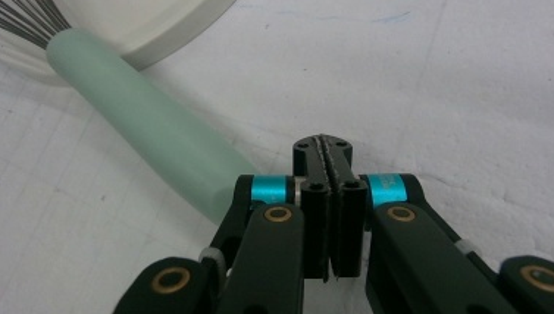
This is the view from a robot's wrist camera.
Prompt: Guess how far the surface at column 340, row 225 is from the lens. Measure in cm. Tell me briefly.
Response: Roughly 6.5 cm from the viewpoint.

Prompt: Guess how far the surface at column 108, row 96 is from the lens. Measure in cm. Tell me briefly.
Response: Roughly 13.2 cm from the viewpoint.

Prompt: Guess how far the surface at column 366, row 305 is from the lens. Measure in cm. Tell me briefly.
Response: Roughly 10.0 cm from the viewpoint.

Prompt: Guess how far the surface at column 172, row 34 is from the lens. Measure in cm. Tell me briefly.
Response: Roughly 14.2 cm from the viewpoint.

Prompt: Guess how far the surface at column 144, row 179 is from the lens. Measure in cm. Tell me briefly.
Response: Roughly 13.7 cm from the viewpoint.

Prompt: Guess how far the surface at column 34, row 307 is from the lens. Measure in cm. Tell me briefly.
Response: Roughly 13.9 cm from the viewpoint.

